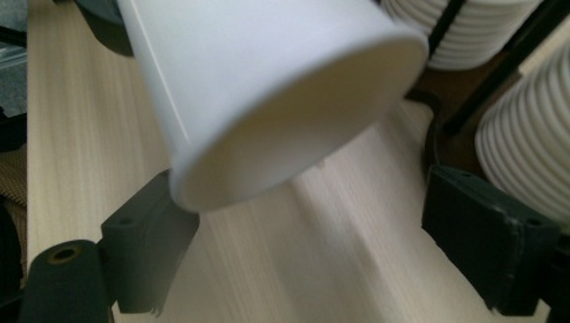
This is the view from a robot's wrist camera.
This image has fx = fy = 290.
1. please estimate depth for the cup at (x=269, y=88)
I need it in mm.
Approximately 37 mm.
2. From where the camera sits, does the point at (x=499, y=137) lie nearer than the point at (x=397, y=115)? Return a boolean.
True
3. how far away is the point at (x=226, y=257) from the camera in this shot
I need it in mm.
Approximately 138 mm.
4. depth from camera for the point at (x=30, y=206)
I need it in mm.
Approximately 150 mm.
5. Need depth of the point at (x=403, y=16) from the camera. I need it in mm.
Approximately 158 mm.
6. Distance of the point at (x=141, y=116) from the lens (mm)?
Approximately 173 mm.
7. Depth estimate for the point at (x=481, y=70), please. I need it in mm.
Approximately 167 mm.
